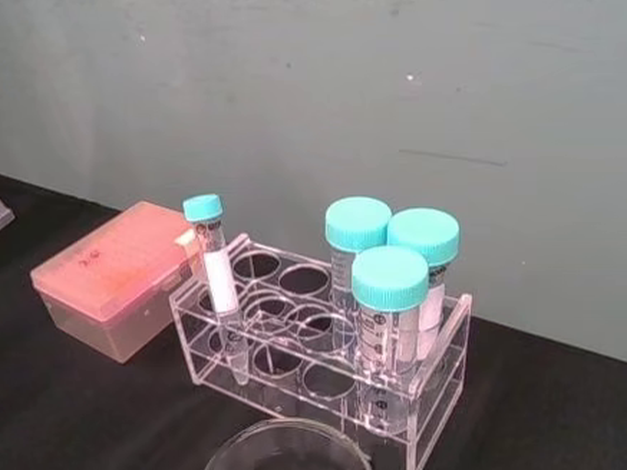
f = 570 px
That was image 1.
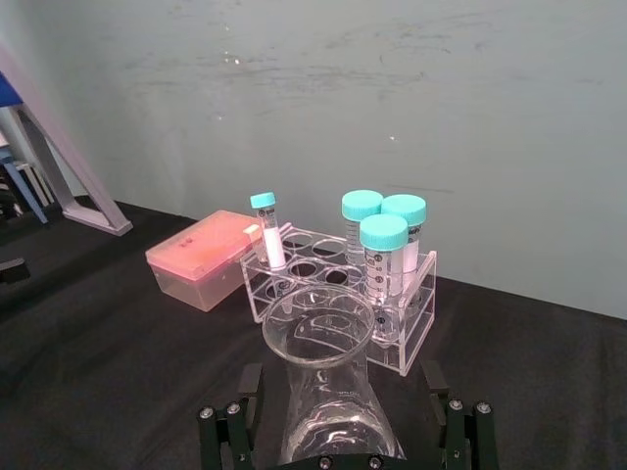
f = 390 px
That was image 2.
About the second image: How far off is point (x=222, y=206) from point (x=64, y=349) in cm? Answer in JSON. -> {"answer_cm": 64.1}
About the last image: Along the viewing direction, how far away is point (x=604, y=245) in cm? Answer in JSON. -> {"answer_cm": 55.8}
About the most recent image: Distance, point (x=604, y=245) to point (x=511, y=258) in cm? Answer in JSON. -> {"answer_cm": 13.0}
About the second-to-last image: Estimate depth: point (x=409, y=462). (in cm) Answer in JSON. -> {"answer_cm": 28.9}
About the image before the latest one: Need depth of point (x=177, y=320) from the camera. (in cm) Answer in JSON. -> {"answer_cm": 33.2}
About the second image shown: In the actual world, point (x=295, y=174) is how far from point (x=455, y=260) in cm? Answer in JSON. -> {"answer_cm": 36.1}
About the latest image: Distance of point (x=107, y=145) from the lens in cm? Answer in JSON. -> {"answer_cm": 115.2}
